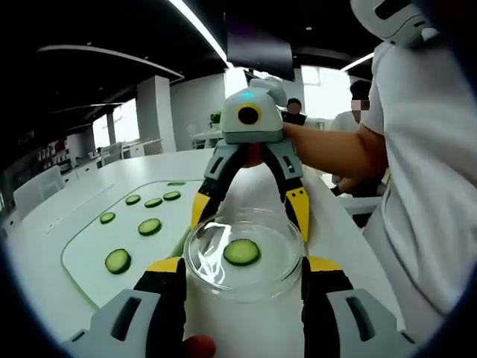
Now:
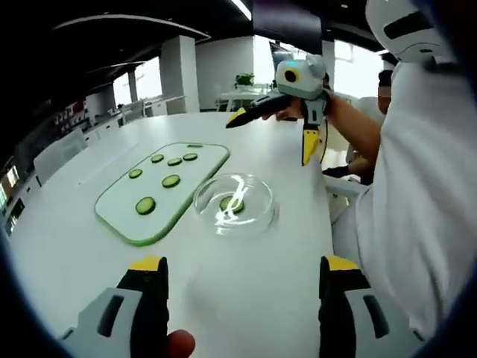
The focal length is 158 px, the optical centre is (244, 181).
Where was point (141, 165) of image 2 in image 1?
[114, 207]
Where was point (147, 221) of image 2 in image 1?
[121, 281]
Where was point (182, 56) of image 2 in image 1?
[158, 97]
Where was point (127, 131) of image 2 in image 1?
[104, 172]
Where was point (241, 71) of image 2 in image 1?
[214, 109]
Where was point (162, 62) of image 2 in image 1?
[139, 104]
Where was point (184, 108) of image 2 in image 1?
[161, 151]
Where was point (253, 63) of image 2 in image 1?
hidden
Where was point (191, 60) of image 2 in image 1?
[166, 101]
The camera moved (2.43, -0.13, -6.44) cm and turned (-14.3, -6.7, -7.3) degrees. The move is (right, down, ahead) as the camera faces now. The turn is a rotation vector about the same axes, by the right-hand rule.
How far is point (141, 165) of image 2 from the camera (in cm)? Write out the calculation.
Same point in image 1: (114, 207)
Lens distortion: too large to triangulate
Depth by eye ≈ 31.3 cm
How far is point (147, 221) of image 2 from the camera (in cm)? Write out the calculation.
Same point in image 1: (121, 281)
Lens distortion: too large to triangulate
Depth by eye ≈ 18.1 cm
